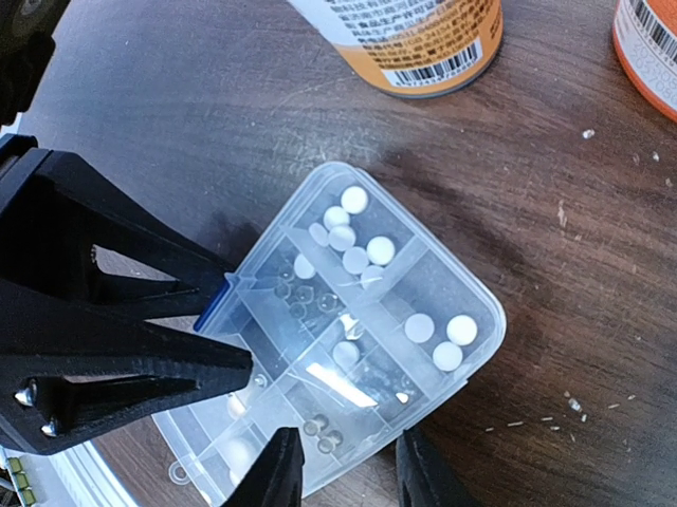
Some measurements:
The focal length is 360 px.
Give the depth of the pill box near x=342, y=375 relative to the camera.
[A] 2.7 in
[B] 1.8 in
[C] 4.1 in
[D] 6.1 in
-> C
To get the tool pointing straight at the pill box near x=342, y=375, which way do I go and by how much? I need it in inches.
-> Left 0.1 in; up 0.4 in.
